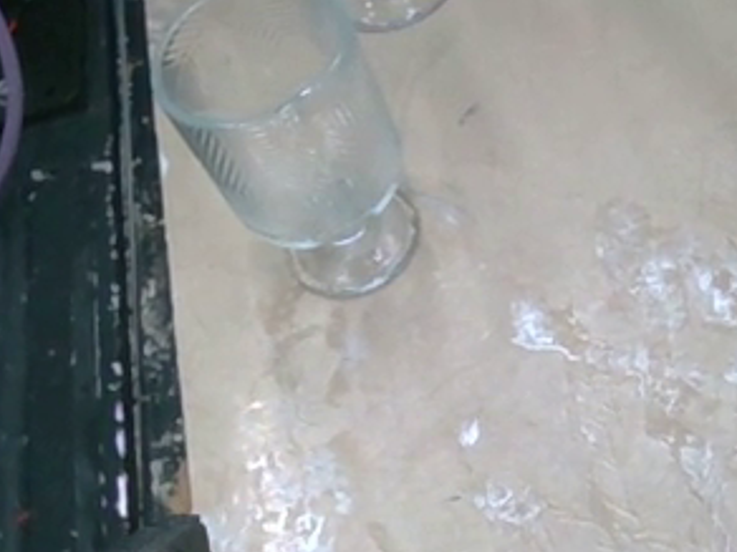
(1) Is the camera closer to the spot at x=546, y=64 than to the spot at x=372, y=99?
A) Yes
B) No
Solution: B
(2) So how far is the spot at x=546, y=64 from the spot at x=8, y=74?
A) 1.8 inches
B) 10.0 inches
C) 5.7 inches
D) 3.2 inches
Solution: B
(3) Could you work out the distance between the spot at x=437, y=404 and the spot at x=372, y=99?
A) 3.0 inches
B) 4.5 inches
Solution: B
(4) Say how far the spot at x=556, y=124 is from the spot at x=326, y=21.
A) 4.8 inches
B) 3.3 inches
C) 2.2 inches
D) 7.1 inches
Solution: A
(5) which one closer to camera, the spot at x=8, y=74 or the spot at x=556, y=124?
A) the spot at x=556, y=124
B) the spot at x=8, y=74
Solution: A
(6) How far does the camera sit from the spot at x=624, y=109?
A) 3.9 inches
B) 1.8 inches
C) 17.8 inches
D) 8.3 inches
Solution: C
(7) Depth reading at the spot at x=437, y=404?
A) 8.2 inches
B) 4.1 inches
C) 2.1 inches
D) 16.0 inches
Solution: D
